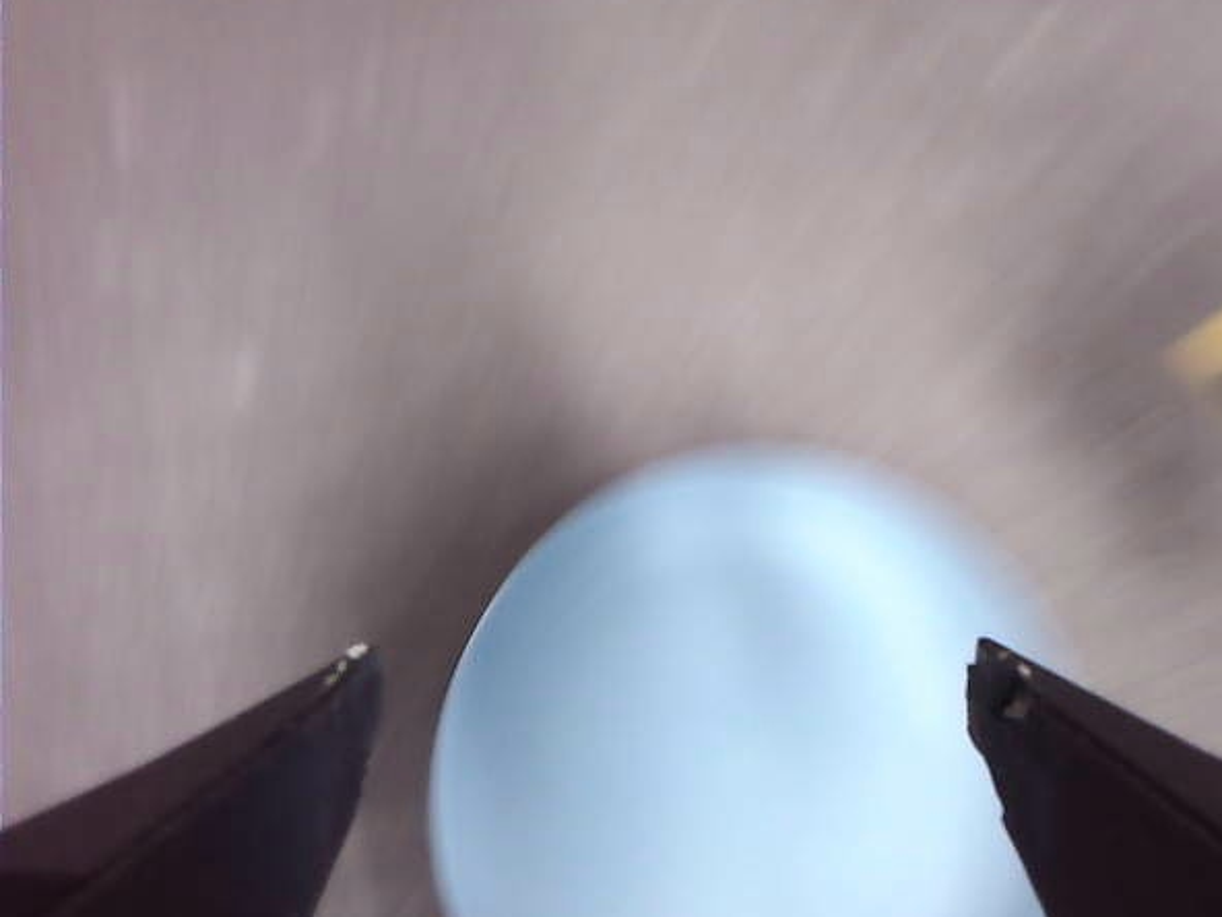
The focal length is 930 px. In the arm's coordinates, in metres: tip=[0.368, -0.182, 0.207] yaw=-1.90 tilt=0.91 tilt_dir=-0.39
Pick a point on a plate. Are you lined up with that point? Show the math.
Plate: at (725, 709)
Where the gripper would land, going straight down: (635, 888)
Offset right in the picture ≈ 0.031 m
Offset up in the picture ≈ 0.056 m
Picture right, in the arm's axes = (cos(yaw), sin(yaw)) = (cos(-1.90), sin(-1.90)) = (-0.323, -0.946)
Picture up, in the arm's axes = (-sin(yaw), cos(yaw)) = (0.946, -0.323)
Move = offset right × picture right + offset up × picture up = 0.031 × (-0.323, -0.946) + 0.056 × (0.946, -0.323) = (0.043, -0.047) m
Target = tip + move = (0.368, -0.182) + (0.043, -0.047) = (0.411, -0.229) m
Distance to move = √(0.043² + (-0.047)²) = 0.064 m
Lined up (within 0.02 m)? 0.064 ≥ 0.02, so no
